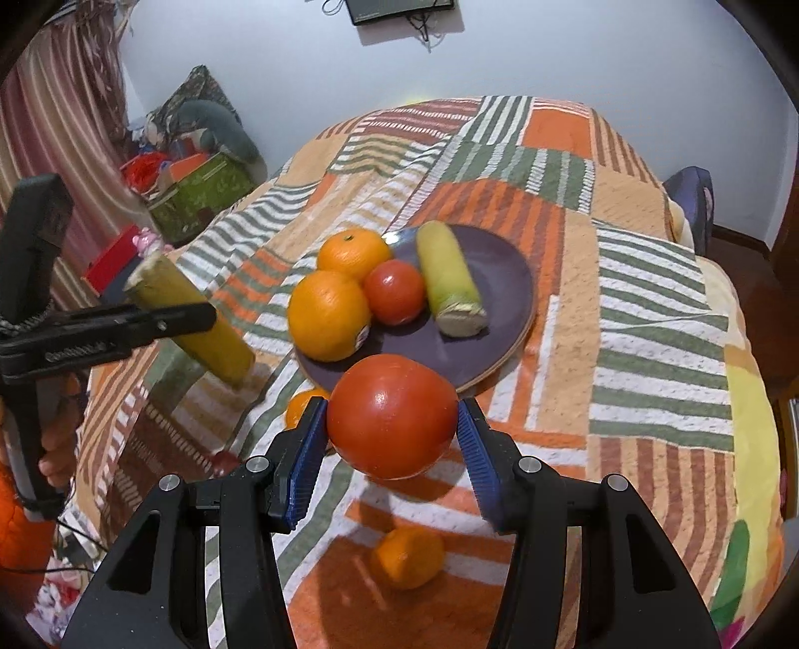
the red tomato at x=392, y=413 grip opening	47 mm
camera depth of the big orange at x=328, y=309	194 mm
the cloth at x=633, y=375 → the dark purple plate at x=500, y=271 length	128 mm
closer to viewer the red tomato at x=392, y=413 vs the dark purple plate at x=500, y=271	the red tomato
